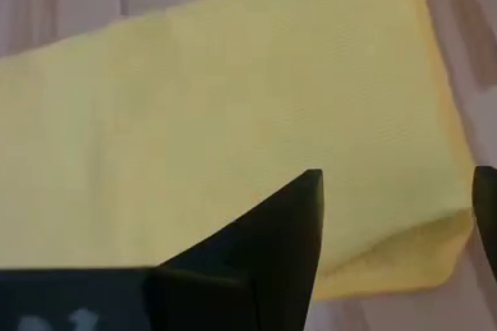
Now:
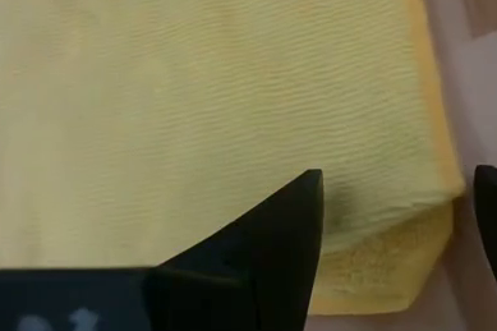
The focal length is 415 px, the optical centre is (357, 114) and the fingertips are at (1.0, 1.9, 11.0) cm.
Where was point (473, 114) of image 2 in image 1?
[482, 147]
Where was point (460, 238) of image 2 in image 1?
[477, 233]
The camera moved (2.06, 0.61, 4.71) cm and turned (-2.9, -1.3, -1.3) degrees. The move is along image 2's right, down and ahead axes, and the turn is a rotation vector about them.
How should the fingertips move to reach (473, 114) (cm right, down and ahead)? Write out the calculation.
In image 1: (482, 147)
Lens distortion: small
Without the rotation = (482, 147) rotated by (2.9, 1.3, 1.3) degrees = (491, 129)
Disparity in x = 491 - 473 = 18 px
Pixels from centre = 491 - 357 = 134 px
Depth = (focal length × move right - pixels from centre × move ahead) / disparity = (415 × 2.06 - 134 × 4.71) / 18 = (854.9 - 631.14) / 18 = 223.76 / 18 = 12.4 cm
Right of the camera = (x - centre x) × depth / focal length = (473 - 357) × 12.4 / 415 = 3.5 cm
Down from the camera = (y - centre y) × depth / focal length = (114 - 114) × 12.4 / 415 = 0.0 cm
From the fingertips = (right, down, depth) - fingertips = (3.5, 0.0, 12.4) - (1.0, 1.9, 11.0) = (2.5, -1.9, 1.4) cm
Between the fingers? no
